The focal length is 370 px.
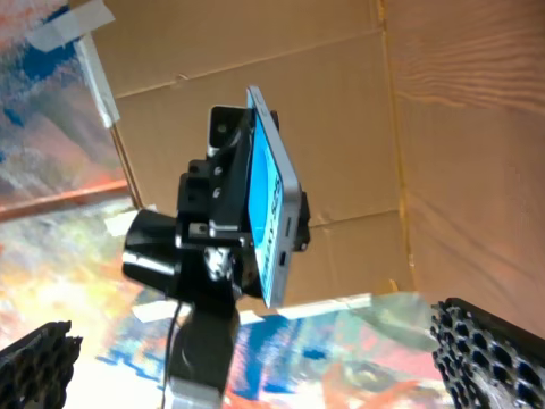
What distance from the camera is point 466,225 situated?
56.9 cm

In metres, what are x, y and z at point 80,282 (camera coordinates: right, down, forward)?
(-0.498, 0.201, 0.909)

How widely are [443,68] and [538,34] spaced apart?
0.641 ft

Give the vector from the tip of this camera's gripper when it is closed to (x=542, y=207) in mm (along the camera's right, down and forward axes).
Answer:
(278, -32, 297)

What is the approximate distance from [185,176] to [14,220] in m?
0.810

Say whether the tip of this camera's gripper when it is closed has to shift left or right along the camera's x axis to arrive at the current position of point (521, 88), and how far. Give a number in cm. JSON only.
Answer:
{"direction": "right", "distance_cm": 25.4}

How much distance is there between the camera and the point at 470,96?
482 mm

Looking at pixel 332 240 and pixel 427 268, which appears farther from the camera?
pixel 332 240

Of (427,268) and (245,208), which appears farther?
(427,268)

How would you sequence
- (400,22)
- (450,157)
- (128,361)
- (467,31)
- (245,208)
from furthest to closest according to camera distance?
(128,361) → (400,22) → (450,157) → (467,31) → (245,208)

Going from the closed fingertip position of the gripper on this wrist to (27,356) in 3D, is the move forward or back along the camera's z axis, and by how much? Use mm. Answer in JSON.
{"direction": "back", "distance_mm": 23}

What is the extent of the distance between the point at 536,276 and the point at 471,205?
137mm

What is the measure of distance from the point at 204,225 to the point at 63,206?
734 millimetres

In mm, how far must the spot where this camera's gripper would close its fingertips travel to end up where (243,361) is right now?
986

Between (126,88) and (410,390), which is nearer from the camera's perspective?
(126,88)

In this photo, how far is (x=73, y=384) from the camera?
1.013 m

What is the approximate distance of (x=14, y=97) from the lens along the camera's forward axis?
29.93 inches

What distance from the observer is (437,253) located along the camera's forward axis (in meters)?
0.710

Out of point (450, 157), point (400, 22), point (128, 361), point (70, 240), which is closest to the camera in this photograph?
point (450, 157)

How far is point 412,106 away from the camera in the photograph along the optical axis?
678 millimetres

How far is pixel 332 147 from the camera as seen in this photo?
0.814m

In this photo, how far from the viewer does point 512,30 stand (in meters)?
0.378

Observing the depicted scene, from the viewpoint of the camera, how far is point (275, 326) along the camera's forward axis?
0.962 metres

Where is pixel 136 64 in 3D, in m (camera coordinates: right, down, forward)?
(-0.285, -0.294, 0.745)

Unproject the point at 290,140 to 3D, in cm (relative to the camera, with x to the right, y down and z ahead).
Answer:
(3.6, -13.9, 80.7)

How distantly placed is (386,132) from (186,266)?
614 millimetres

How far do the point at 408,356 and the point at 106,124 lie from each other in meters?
0.948
